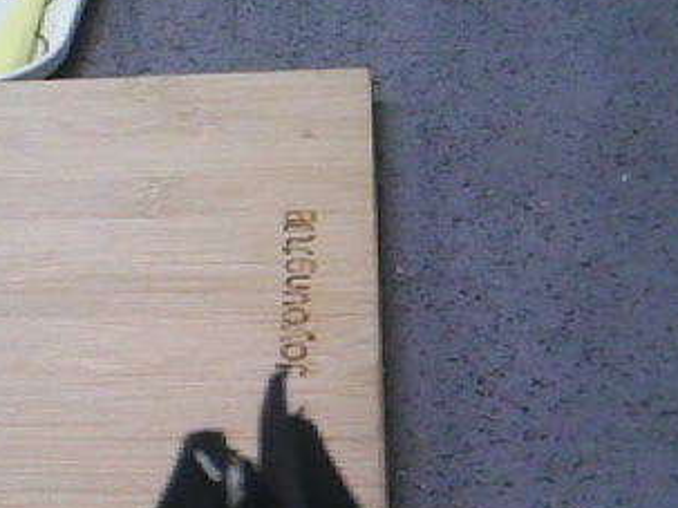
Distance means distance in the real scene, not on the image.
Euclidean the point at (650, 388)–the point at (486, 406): 2 inches
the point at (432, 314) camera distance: 13 inches
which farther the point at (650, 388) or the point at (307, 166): the point at (307, 166)
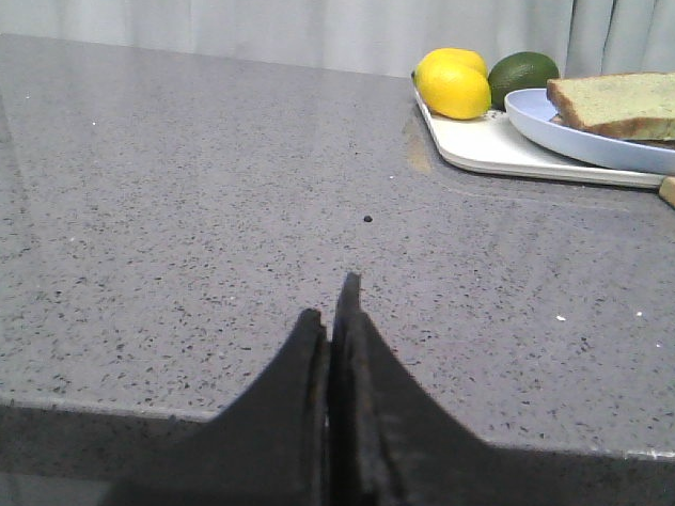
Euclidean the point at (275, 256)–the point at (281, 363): 7 inches
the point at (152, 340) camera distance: 9 inches
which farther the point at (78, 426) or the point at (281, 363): the point at (78, 426)
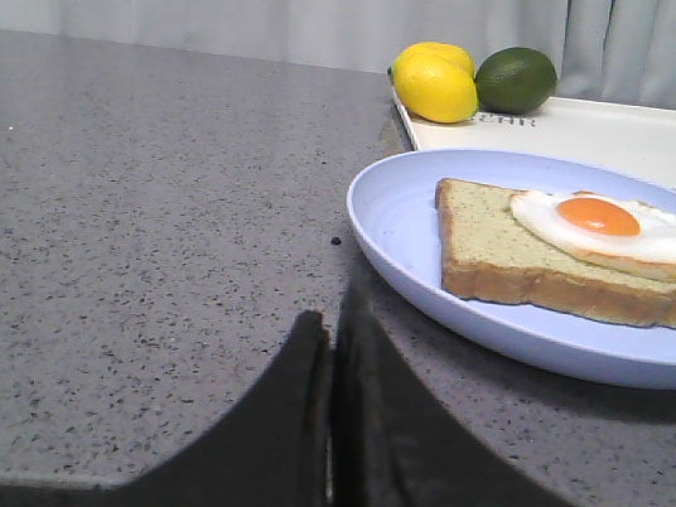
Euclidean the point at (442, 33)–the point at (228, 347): 24 inches
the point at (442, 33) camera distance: 29 inches
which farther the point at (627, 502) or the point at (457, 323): the point at (457, 323)
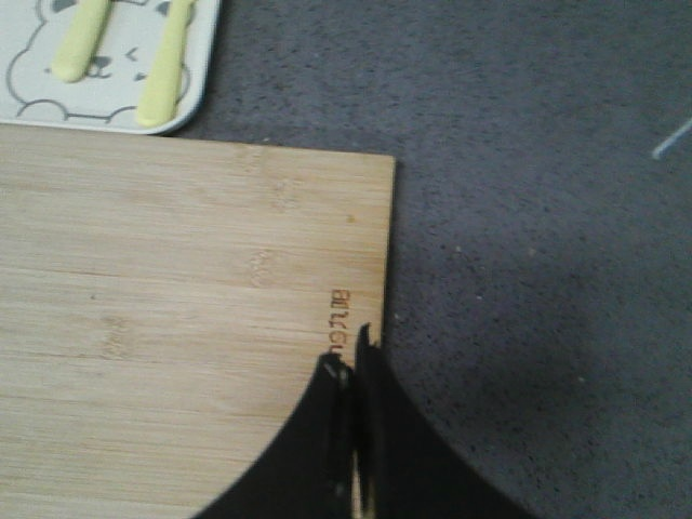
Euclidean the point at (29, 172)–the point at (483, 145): 11 inches
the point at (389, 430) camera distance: 3 inches
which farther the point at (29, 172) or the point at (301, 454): the point at (29, 172)
